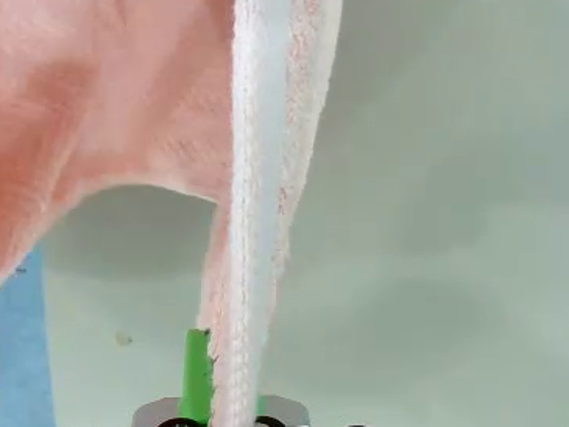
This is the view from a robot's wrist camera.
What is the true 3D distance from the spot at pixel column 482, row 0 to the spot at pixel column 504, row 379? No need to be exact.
roughly 36 cm
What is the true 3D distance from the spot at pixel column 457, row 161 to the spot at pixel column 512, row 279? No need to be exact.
roughly 12 cm
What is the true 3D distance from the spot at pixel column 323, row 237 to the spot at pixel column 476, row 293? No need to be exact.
roughly 16 cm
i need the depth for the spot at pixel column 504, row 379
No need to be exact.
It's 53 cm away.
